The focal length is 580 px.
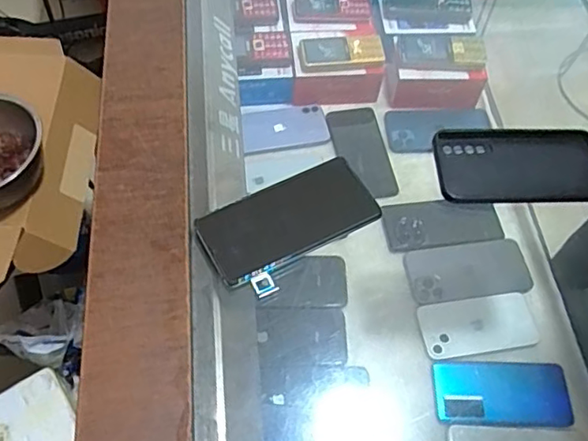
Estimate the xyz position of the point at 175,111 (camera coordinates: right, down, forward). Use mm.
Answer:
(-112, -103, 553)

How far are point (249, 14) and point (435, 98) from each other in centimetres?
31.6

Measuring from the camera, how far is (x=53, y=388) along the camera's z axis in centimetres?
105.8

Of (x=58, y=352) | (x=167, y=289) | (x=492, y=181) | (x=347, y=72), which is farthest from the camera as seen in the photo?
(x=58, y=352)

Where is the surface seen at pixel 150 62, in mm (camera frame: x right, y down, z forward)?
(-143, -157, 580)

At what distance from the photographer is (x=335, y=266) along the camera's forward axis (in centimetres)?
76.5

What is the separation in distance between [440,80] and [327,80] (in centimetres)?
17.1

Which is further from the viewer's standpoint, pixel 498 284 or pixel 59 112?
pixel 59 112

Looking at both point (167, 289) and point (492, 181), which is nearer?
point (167, 289)

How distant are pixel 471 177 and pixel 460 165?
1.5cm

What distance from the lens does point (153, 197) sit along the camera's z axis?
1.651 feet

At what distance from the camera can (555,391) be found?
701 millimetres

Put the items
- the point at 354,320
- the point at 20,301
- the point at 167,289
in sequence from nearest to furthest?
the point at 167,289 < the point at 354,320 < the point at 20,301

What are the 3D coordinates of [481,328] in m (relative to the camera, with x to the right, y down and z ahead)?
(0.234, 0.136, 0.735)

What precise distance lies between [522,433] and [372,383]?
17.8 cm

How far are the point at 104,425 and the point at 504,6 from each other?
231.4cm

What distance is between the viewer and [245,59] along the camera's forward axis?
2.829ft

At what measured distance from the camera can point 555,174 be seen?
1.774ft

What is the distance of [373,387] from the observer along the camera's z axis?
69.0cm

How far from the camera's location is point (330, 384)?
27.06 inches

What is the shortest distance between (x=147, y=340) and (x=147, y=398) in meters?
0.044

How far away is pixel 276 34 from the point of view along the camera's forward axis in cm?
89.2

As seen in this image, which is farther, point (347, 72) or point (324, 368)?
point (347, 72)
